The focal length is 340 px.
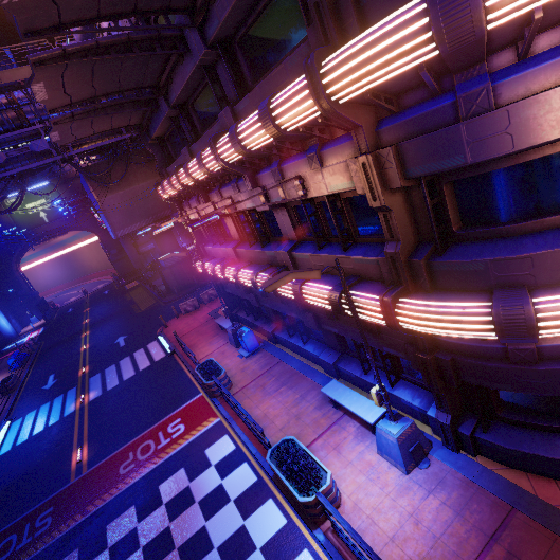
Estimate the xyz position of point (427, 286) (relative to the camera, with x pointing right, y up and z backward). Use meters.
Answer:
(2.99, -0.13, -6.87)

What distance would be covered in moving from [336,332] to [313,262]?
2.73m

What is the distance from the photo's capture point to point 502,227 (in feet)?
19.7

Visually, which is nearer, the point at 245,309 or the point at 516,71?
the point at 516,71

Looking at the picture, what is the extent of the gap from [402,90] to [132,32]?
310 inches

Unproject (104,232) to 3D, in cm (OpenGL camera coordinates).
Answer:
(-2957, 804, -5707)

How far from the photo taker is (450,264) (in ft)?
21.0

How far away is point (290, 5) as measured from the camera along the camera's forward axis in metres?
7.32

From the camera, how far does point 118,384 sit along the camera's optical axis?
68.2 ft

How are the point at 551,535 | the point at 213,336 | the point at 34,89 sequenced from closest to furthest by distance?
1. the point at 551,535
2. the point at 34,89
3. the point at 213,336

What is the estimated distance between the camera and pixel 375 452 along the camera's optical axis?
957cm

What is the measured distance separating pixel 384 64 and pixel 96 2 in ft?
21.8

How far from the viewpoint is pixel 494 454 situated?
7.99 metres

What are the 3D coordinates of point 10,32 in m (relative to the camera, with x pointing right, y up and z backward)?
(-47.87, 43.94, -59.93)

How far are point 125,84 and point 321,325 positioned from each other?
11144 mm

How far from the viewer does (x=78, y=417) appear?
1883 cm

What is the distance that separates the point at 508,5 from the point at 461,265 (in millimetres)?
3797

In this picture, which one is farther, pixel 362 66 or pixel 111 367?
pixel 111 367

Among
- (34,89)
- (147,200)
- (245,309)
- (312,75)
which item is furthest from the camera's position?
(147,200)

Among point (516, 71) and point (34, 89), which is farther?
point (34, 89)

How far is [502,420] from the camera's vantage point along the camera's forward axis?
26.3 feet

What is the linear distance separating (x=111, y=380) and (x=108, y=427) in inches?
220

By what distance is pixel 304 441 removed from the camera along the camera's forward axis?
10.9 m
